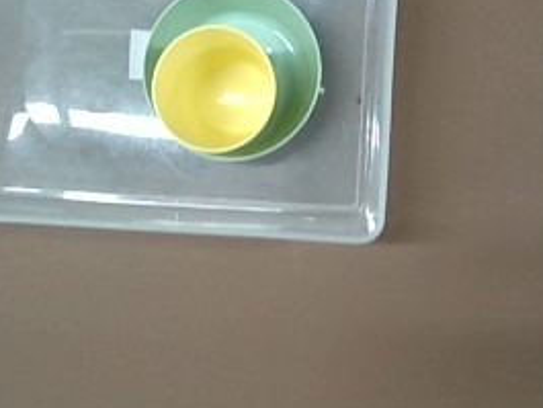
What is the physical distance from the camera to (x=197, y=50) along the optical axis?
504 mm

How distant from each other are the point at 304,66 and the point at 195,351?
0.220 metres

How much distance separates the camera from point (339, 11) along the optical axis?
56.6cm

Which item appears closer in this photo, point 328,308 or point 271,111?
point 271,111

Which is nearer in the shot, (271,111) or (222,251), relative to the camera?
(271,111)

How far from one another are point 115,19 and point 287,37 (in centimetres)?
12.8

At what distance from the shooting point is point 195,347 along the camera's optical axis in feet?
1.924

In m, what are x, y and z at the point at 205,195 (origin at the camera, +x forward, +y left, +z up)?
(0.583, 0.046, 0.006)

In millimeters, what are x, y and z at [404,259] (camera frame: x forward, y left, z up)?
(568, -97, -40)

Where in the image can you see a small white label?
(138, 54)

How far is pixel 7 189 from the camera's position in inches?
23.52

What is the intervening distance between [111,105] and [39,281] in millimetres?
139

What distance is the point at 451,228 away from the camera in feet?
1.847

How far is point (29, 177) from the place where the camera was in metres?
0.595

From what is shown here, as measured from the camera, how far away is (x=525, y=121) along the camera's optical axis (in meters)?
0.554

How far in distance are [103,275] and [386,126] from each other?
0.800 feet

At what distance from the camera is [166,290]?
0.587 meters
